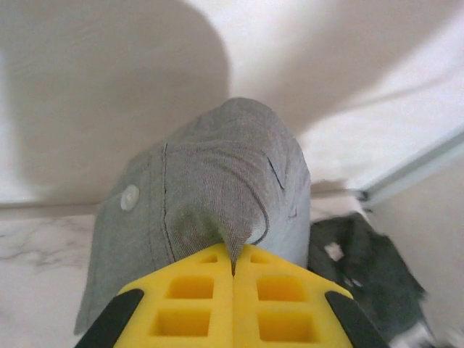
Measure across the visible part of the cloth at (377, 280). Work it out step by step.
True span ≈ 24.7 cm
Opposite edges: (315, 222), (421, 321)
Span in the image = √((421 - 315)² + (321 - 222)²) = 145 px
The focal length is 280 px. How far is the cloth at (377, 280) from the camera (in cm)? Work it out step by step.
Distance = focal length × true span / span in the image = 280 × 24.7 / 145 = 47.7 cm
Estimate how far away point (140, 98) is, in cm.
23.9
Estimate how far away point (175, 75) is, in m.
0.228
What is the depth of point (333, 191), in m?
0.647
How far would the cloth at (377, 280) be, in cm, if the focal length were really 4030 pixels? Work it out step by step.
Distance = focal length × true span / span in the image = 4030 × 24.7 / 145 = 686.5 cm
